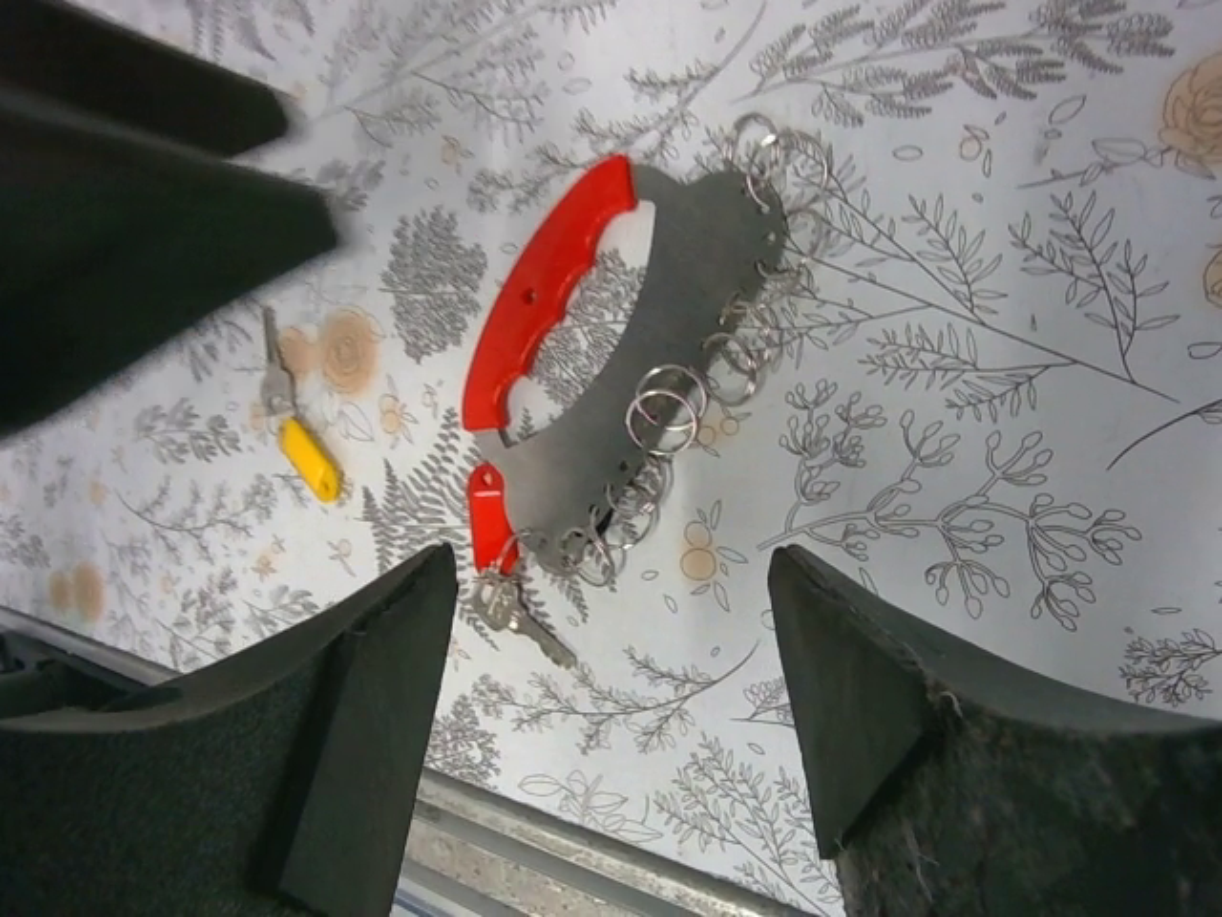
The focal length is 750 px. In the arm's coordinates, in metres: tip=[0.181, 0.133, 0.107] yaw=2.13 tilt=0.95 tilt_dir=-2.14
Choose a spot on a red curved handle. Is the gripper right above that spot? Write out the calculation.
Red curved handle: at (531, 300)
Spot straight below the gripper: (789, 511)
Error right in the picture ~ -0.098 m
Error up in the picture ~ 0.075 m
Picture right, in the arm's axes = (cos(yaw), sin(yaw)) = (cos(2.13), sin(2.13)) = (-0.531, 0.848)
Picture up, in the arm's axes = (-sin(yaw), cos(yaw)) = (-0.848, -0.531)
Move = error right * picture right + error up * picture up = -0.098 * (-0.531, 0.848) + 0.075 * (-0.848, -0.531) = (-0.012, -0.123) m
Goal = tip + move = (0.181, 0.133) + (-0.012, -0.123) = (0.169, 0.010) m
Length of the move = sqrt((-0.012)**2 + (-0.123)**2) = 0.124 m
Lined up (within 0.02 m)? 0.124 >= 0.02, so no
